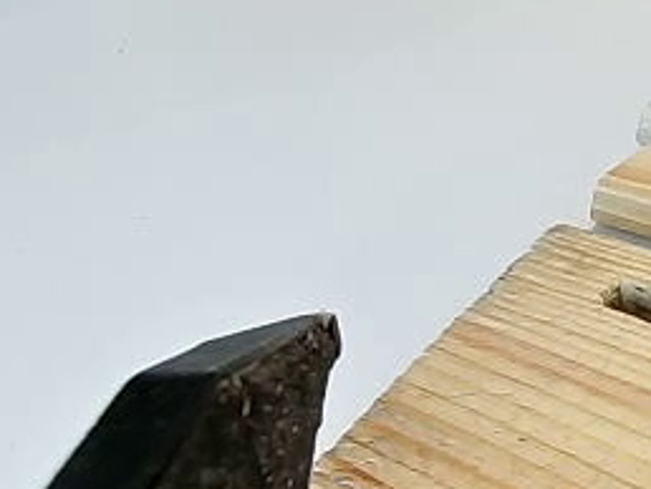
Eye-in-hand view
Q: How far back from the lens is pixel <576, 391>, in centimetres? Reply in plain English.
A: The z-distance from the camera to pixel <576, 391> is 17.2 cm.
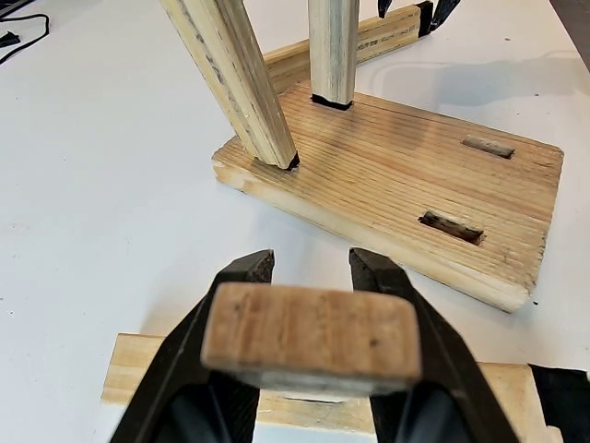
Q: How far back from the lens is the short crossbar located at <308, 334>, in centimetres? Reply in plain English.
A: The z-distance from the camera to the short crossbar located at <308, 334> is 5.4 cm.
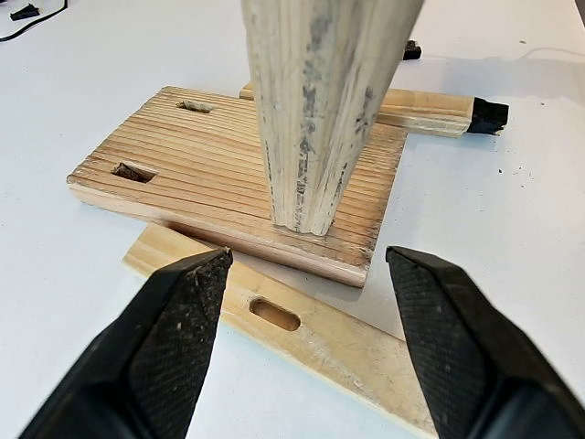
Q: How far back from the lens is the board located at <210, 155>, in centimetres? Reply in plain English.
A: The z-distance from the camera to the board located at <210, 155> is 20.6 cm.
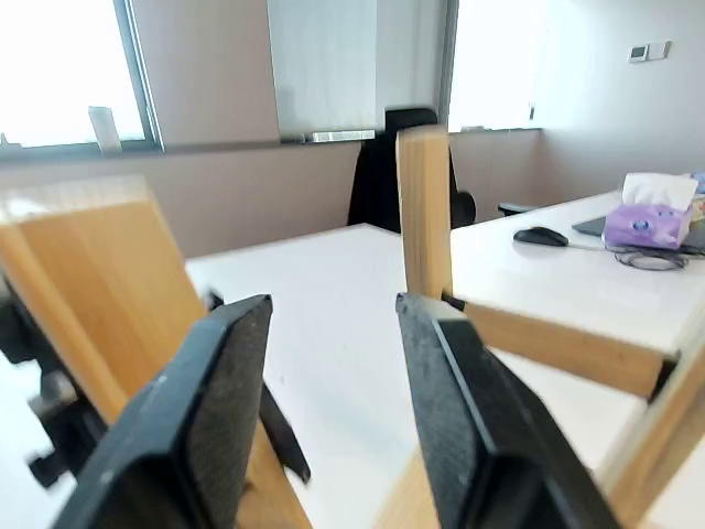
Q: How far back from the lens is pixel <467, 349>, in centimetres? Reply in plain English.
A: The z-distance from the camera to pixel <467, 349> is 6.6 cm.
